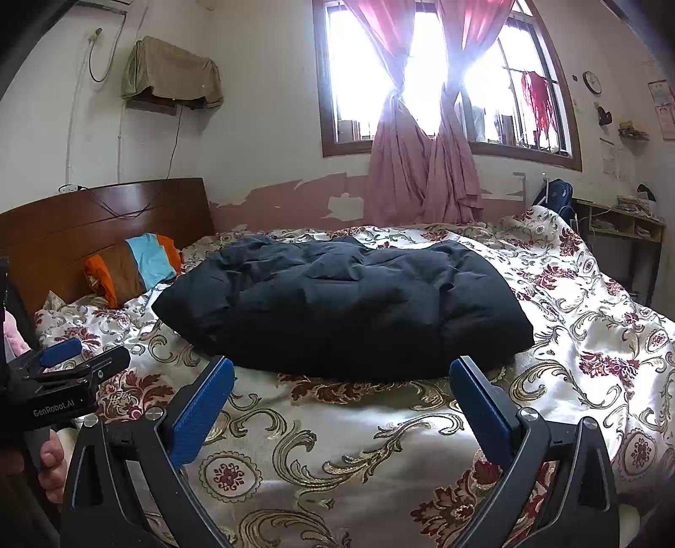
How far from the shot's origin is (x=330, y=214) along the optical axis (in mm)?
1543

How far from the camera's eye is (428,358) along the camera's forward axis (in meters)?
0.273

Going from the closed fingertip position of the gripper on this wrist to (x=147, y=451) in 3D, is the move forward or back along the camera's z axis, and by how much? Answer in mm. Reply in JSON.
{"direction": "back", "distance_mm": 87}

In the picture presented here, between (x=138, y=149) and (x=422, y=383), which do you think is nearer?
(x=422, y=383)

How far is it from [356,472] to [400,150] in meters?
1.453

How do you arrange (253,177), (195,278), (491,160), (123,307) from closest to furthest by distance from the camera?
(195,278) < (123,307) < (491,160) < (253,177)

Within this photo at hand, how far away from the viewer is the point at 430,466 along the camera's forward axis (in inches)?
6.66

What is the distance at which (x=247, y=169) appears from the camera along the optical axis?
1533mm

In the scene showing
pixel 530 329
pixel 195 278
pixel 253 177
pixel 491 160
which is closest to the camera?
pixel 530 329

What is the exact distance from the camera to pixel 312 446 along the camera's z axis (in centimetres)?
21.2

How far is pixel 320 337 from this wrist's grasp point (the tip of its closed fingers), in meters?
0.170

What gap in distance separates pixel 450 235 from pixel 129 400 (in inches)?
46.27

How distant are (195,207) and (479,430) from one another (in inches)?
70.90

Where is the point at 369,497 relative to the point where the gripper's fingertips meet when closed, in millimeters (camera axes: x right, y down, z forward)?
(25, 146, 37)

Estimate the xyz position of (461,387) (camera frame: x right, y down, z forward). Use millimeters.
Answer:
(51, 43, 94)

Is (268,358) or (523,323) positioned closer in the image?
(523,323)

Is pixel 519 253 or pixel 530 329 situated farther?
pixel 519 253

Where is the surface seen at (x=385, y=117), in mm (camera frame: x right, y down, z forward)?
(266, -958, 1254)

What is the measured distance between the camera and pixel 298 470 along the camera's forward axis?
194 millimetres

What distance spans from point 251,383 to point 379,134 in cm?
143.5

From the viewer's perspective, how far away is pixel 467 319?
0.881 ft

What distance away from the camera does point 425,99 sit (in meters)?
1.210

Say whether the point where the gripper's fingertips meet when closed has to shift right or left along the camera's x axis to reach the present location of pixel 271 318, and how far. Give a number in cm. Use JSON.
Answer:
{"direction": "left", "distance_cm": 8.6}

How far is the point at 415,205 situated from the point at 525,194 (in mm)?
740

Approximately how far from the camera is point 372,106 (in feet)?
4.289

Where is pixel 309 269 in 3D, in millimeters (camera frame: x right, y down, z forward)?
(-42, -21, 366)

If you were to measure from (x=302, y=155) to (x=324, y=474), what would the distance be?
1604 millimetres
